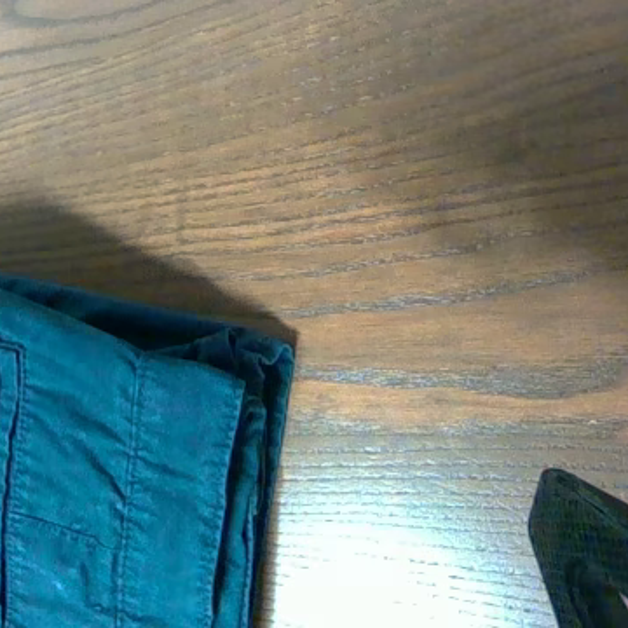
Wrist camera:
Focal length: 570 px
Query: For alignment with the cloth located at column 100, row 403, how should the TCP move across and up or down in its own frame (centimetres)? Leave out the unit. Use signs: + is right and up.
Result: [-5.8, -5.3]
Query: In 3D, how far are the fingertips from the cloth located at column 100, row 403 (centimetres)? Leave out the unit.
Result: 13.8
